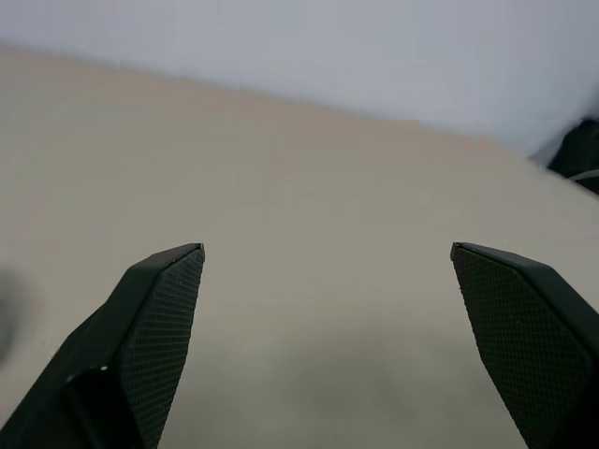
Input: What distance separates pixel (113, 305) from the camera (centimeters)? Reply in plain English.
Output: The z-distance from the camera to pixel (113, 305) is 6.5 centimeters.
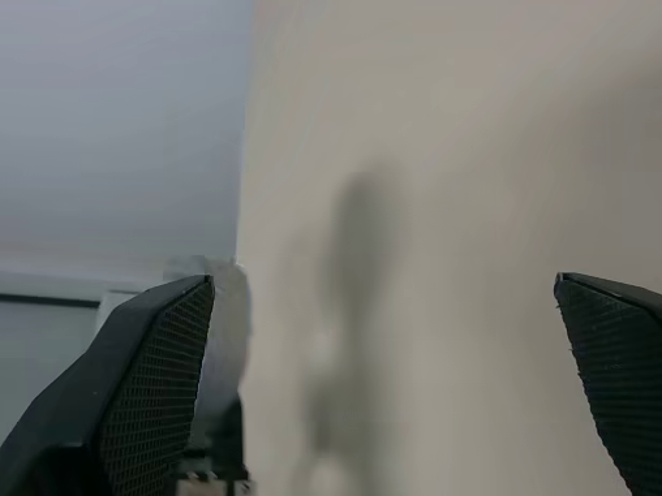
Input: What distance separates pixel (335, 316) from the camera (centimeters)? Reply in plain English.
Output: The z-distance from the camera to pixel (335, 316) is 35.5 centimeters.
